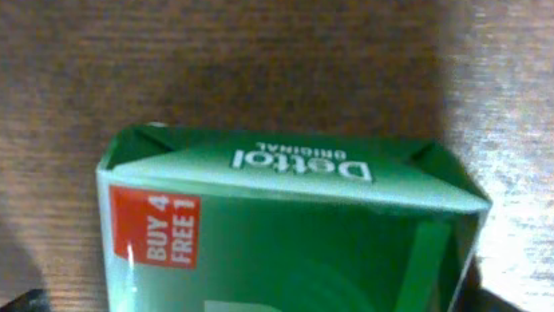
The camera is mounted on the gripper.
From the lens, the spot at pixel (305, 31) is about 7.5cm away.
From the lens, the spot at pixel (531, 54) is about 7.8cm away.
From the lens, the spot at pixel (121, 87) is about 7.7cm away.
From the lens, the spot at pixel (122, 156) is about 6.2cm away.
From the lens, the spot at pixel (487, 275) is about 9.7cm away.
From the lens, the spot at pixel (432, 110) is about 8.1cm away.
